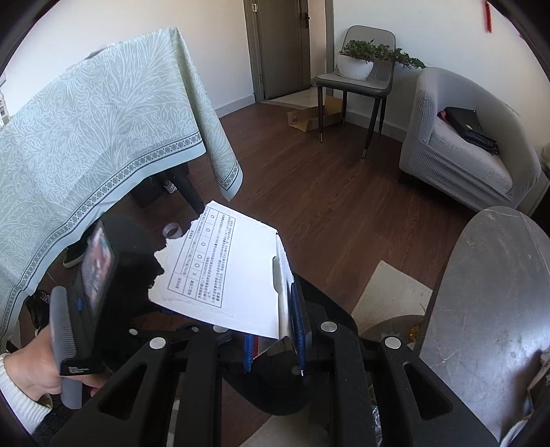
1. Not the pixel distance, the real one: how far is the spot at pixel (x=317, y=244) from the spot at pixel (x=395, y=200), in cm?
47.4 centimetres
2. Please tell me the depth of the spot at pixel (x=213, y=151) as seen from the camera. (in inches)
16.4 inches
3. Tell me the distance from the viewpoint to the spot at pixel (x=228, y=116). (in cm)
171.5 centimetres
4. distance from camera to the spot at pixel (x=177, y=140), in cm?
34.2 centimetres
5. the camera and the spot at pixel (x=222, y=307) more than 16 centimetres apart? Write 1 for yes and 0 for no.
0
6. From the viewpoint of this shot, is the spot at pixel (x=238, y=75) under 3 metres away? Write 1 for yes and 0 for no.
1
